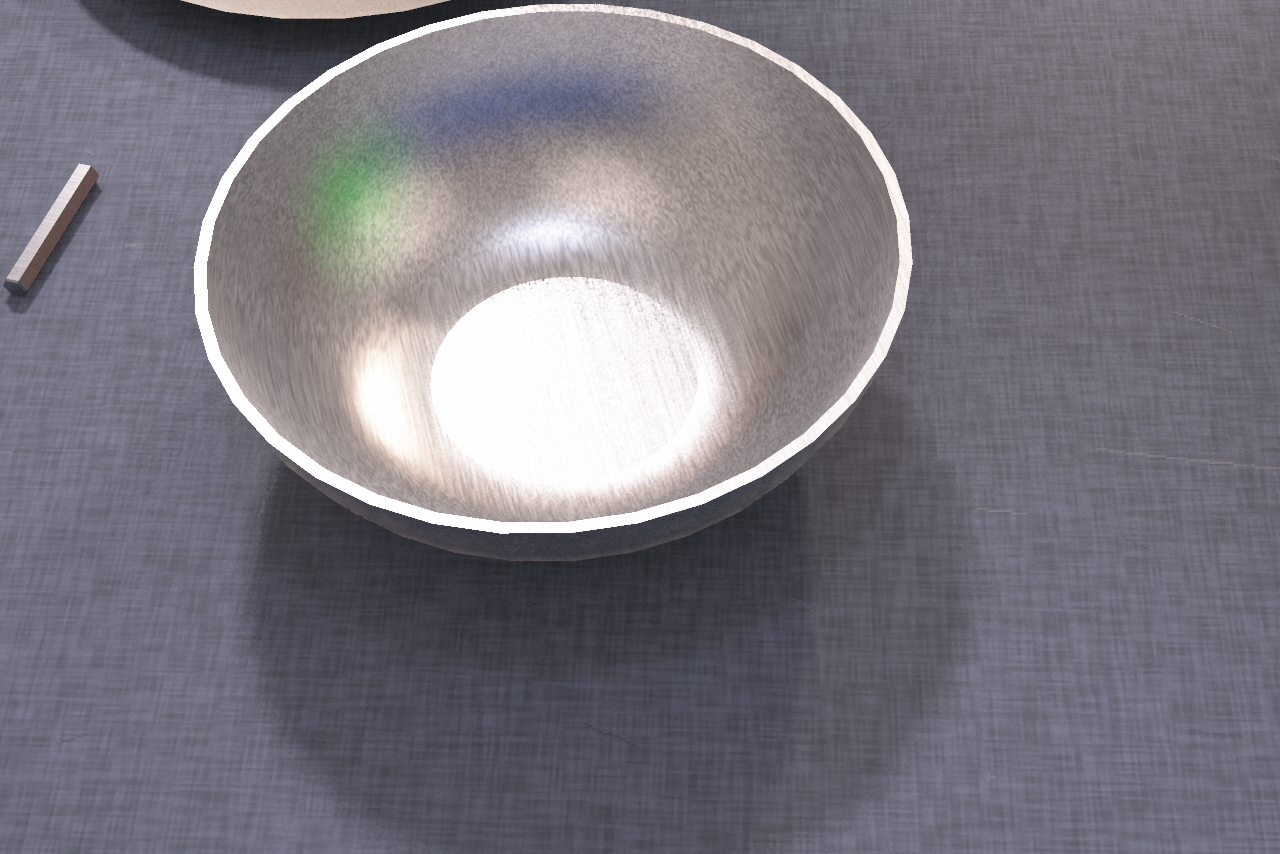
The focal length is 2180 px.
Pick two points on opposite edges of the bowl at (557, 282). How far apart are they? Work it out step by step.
Physical span ≈ 16.9 cm
Opposite edges: (194, 282), (908, 282)
Span in pixels = 908 − 194 = 714 px
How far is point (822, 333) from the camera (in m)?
0.55
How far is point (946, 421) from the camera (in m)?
0.56
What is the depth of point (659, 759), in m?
0.50
